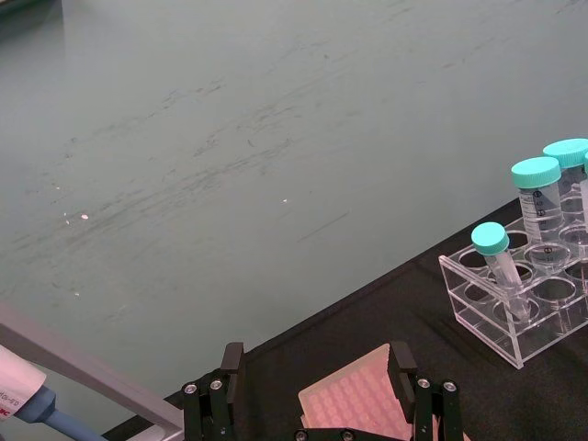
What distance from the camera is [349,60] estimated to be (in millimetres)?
659

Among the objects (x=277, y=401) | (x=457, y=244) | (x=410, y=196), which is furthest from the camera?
(x=410, y=196)

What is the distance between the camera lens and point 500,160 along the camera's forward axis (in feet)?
2.664

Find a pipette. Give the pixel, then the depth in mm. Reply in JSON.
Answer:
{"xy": [18, 398], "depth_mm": 284}

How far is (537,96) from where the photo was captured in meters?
0.802

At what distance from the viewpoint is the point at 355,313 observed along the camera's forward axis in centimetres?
46.9

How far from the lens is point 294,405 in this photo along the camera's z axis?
38.1cm

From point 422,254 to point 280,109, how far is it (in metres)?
0.344

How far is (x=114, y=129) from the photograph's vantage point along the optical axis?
571mm

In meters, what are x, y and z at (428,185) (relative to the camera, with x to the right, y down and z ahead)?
(0.283, -0.064, 0.769)

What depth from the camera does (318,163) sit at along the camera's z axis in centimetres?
68.4

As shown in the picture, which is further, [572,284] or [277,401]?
[277,401]

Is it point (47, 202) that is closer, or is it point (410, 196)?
point (47, 202)

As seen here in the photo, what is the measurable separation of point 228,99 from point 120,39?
18.2 centimetres

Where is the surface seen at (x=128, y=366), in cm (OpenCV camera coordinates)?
(-29.8, 26.9, 64.0)

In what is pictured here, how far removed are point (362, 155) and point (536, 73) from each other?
45.1 centimetres

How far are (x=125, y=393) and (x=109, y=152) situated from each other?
0.398 meters

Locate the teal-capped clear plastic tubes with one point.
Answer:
[539,214]

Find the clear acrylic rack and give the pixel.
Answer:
(516,304)

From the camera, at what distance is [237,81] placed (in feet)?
2.005
